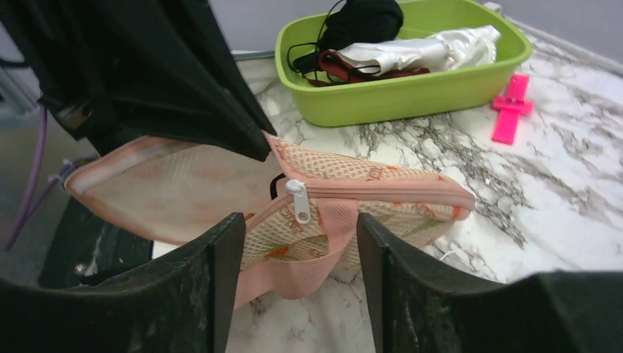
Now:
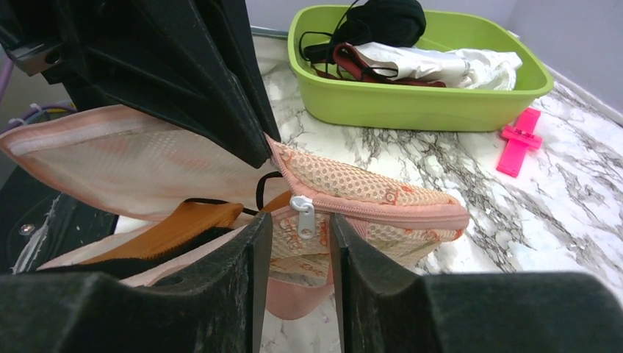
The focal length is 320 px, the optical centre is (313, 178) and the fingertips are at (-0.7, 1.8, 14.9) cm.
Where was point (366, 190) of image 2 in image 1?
[352, 170]
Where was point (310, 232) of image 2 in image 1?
[306, 215]
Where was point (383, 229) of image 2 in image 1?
[372, 205]
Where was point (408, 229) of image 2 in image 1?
[396, 203]
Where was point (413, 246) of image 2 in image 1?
[411, 222]
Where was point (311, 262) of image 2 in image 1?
[316, 246]
